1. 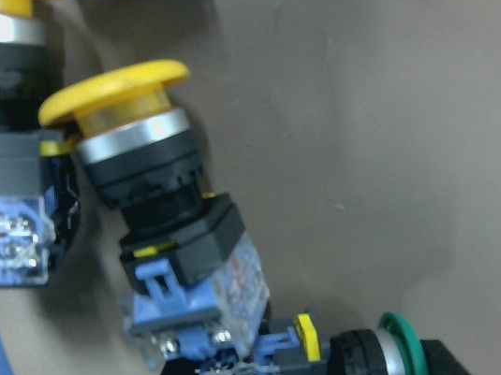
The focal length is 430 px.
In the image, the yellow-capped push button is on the left.
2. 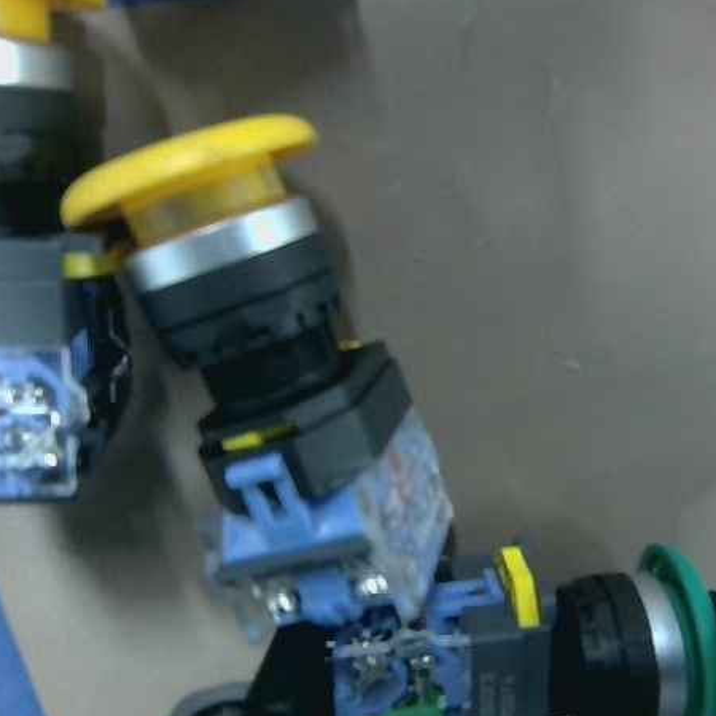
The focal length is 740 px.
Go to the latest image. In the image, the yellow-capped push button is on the left.
